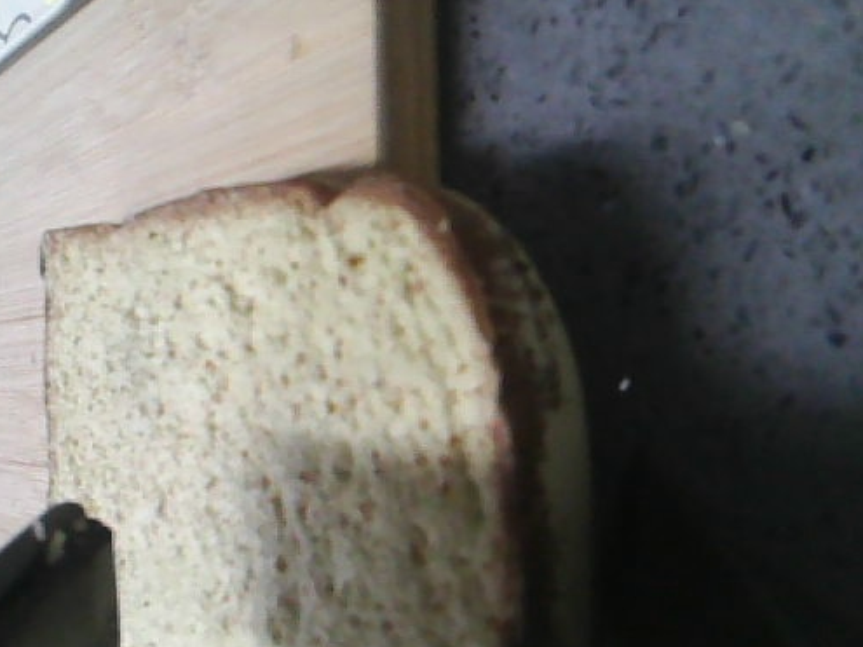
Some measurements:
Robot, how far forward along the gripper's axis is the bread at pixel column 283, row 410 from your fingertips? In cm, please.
2.7 cm
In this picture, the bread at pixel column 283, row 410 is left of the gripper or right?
left
